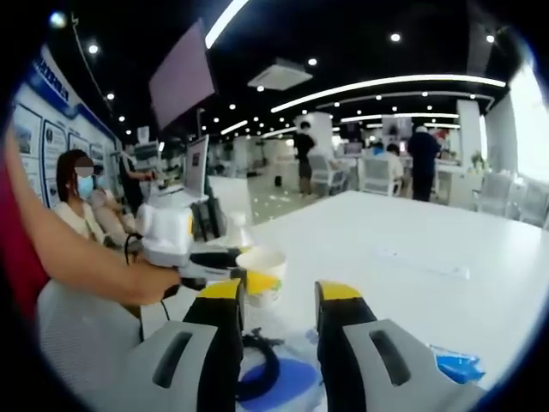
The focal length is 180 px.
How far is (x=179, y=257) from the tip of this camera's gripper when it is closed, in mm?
140

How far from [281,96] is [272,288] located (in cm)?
509.3

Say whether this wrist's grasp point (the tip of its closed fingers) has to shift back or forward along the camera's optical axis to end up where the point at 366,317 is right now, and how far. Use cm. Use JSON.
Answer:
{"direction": "back", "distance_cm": 6.7}

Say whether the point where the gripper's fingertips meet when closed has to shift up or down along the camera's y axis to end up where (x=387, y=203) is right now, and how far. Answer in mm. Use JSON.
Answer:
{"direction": "up", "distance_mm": 49}

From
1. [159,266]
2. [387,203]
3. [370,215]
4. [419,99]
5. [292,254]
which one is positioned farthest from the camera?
[419,99]

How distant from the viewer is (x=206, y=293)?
3.45 inches

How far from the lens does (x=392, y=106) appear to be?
14.127 feet

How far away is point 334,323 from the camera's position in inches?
2.56

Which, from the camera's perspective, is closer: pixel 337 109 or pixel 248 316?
pixel 248 316

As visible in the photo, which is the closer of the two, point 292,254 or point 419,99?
point 292,254

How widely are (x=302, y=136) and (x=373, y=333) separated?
3.784 meters

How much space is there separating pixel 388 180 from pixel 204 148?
237.5 centimetres

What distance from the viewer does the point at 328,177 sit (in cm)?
296.1

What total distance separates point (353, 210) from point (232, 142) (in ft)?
15.776

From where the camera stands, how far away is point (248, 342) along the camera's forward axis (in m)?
0.224

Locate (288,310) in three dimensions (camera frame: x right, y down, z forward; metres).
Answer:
(0.020, 0.204, 0.302)

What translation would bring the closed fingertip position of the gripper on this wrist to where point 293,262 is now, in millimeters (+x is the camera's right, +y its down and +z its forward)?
(31, 103, 337)

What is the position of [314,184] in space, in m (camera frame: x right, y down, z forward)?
(0.677, -0.344, 3.334)

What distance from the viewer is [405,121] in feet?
7.759

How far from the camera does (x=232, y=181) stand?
7.031 ft

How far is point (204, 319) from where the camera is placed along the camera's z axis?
63 mm

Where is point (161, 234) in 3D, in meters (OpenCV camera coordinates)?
(-0.135, 0.037, 0.178)

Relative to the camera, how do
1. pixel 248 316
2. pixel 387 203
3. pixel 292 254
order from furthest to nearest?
pixel 387 203, pixel 292 254, pixel 248 316

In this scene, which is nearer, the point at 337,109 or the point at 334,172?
the point at 334,172

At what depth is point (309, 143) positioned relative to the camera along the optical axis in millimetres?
3439

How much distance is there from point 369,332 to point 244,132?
540.2 cm

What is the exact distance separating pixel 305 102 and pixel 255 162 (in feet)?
7.889
